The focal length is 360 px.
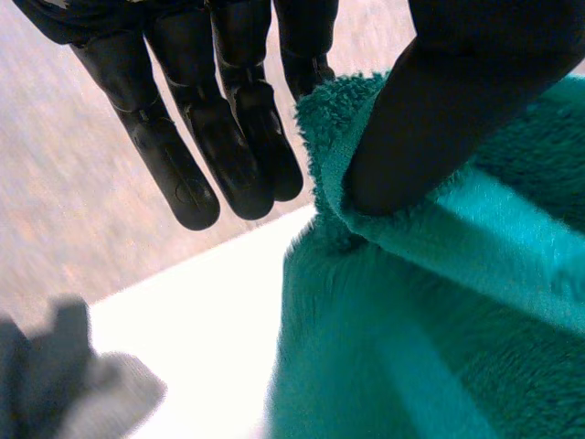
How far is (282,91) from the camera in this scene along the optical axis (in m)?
0.628

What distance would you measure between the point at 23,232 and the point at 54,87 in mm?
213

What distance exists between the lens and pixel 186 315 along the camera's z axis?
406 millimetres

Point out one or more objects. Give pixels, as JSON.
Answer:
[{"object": "towel", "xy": [439, 320]}]

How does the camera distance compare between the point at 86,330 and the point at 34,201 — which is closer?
the point at 86,330

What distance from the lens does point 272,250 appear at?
0.516 m

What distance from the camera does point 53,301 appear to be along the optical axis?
1.779ft

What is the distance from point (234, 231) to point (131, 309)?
21.4 centimetres

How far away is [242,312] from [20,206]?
15.12 inches

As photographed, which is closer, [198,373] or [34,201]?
[198,373]

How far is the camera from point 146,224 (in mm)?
576

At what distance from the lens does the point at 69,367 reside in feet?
0.863

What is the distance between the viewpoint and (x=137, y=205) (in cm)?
56.7

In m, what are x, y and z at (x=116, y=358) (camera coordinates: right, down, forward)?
(-0.138, 0.107, 0.278)

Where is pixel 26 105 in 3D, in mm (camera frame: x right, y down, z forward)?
(-370, -163, 494)

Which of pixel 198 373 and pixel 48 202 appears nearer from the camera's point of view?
pixel 198 373

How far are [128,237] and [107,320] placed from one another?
14.1 centimetres

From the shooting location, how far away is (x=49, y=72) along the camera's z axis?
498 mm
